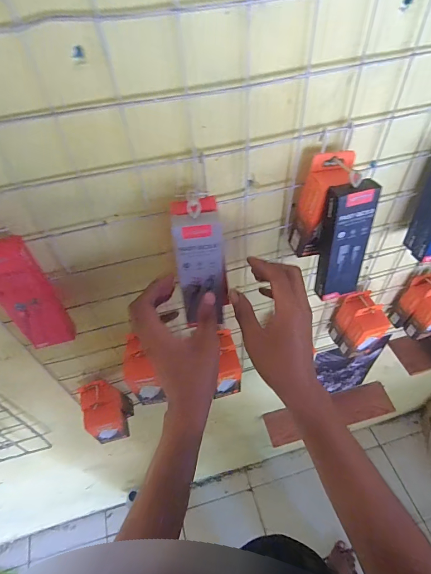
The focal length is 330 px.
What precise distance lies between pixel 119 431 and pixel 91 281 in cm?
32.3

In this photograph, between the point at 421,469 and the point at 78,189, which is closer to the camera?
the point at 78,189

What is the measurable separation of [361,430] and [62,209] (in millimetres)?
1528

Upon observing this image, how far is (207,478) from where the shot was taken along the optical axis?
134.4 cm

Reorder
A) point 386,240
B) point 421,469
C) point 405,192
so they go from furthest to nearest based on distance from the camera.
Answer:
point 421,469 > point 386,240 > point 405,192

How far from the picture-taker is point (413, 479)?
1.299m

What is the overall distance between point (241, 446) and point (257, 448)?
2.60 inches

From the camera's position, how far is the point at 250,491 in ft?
4.332

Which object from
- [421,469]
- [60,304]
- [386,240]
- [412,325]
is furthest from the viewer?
[421,469]

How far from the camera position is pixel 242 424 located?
135.9 centimetres

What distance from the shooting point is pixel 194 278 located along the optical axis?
38.4 cm

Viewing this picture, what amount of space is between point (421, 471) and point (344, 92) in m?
1.518

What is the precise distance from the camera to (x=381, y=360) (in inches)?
55.92

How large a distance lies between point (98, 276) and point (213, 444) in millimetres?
1153

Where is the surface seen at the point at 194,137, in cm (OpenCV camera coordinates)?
(-2.1, -14.4, 34.1)

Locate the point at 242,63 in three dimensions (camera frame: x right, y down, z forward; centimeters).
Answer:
(2.5, -20.0, 32.0)

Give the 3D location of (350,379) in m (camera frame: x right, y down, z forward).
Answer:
(0.396, 0.273, 0.954)

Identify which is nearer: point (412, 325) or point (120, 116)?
point (120, 116)

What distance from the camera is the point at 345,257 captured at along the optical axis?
1.339ft

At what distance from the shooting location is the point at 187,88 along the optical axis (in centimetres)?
31.1

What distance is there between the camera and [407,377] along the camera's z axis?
1.373 m

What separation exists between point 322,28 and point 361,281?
15.73 inches

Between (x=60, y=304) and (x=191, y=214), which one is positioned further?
(x=60, y=304)
